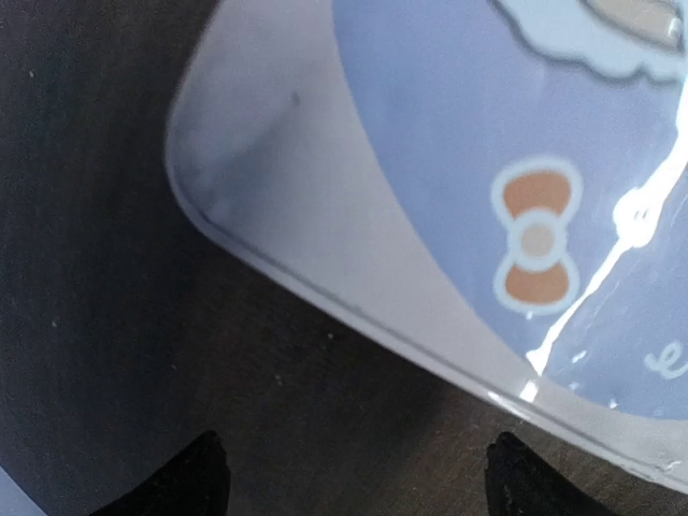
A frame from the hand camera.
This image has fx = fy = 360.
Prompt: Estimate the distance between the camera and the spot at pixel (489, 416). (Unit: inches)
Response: 5 inches.

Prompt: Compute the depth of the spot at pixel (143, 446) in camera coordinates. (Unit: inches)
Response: 6 inches.

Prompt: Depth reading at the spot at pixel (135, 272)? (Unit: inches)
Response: 5 inches.

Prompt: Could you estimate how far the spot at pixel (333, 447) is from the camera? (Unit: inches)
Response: 5 inches.

